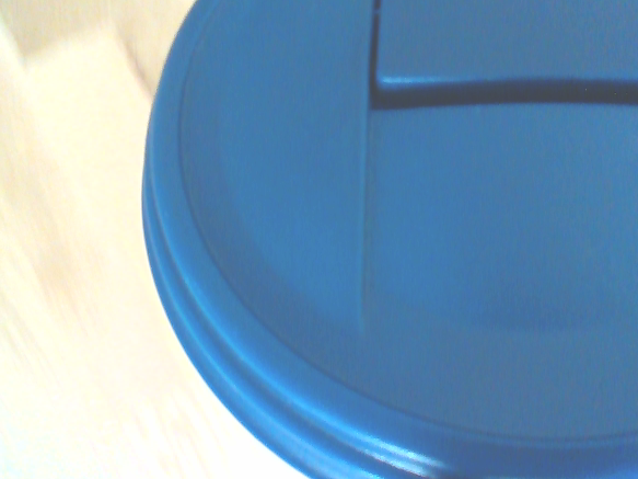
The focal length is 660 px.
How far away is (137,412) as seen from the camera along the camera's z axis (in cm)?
39.4

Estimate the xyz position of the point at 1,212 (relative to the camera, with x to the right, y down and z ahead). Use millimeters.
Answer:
(-175, -15, 371)

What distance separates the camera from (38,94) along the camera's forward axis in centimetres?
35.7

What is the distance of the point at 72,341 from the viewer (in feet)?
1.264

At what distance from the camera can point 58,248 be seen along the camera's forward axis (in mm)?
375

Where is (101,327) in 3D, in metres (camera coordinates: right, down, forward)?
(-0.124, 0.050, 0.384)

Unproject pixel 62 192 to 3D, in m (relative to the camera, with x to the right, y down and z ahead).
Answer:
(-0.141, -0.026, 0.368)

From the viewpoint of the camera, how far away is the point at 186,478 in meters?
0.400

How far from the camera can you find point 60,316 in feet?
1.254

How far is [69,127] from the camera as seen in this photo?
36.1 centimetres

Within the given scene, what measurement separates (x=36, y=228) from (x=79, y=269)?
0.105 feet

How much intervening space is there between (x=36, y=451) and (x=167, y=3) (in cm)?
26.8

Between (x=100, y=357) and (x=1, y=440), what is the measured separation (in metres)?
0.081

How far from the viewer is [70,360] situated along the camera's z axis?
38.7 cm

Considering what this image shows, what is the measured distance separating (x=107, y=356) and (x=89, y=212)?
0.084m

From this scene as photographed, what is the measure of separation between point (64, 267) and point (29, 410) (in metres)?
0.090

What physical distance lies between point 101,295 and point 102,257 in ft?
0.073

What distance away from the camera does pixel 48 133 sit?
361 mm
